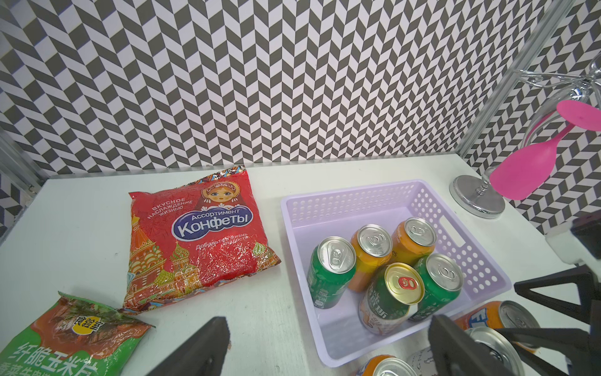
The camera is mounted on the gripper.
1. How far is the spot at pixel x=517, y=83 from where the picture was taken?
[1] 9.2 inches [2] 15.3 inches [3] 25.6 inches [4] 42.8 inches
3
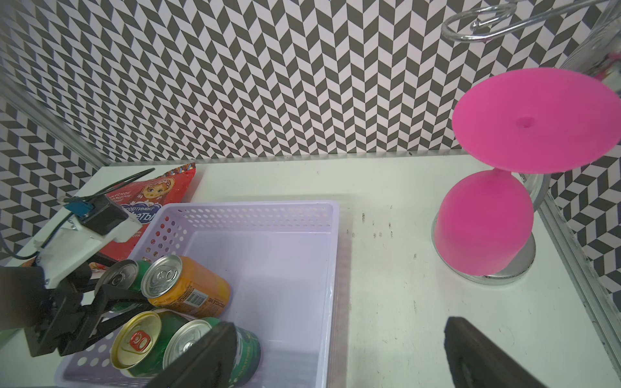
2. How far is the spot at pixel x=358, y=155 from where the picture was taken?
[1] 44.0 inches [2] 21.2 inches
2
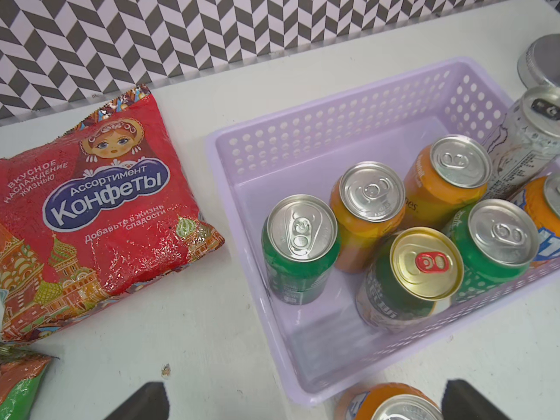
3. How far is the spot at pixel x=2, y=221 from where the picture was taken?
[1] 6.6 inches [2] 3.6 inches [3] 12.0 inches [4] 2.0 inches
3
